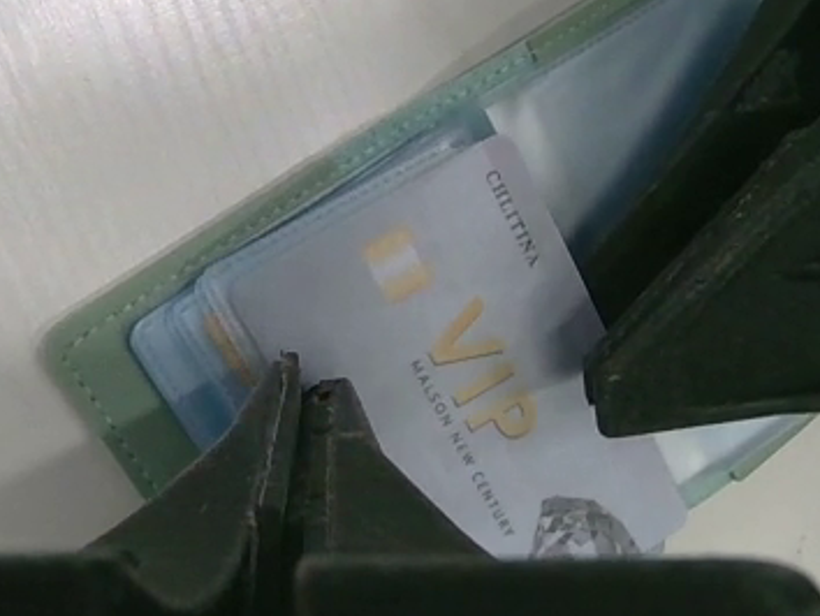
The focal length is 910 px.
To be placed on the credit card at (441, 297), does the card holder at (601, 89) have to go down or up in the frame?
down
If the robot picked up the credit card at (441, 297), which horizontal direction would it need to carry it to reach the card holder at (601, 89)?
right
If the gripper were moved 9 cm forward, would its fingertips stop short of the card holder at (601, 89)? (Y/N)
N
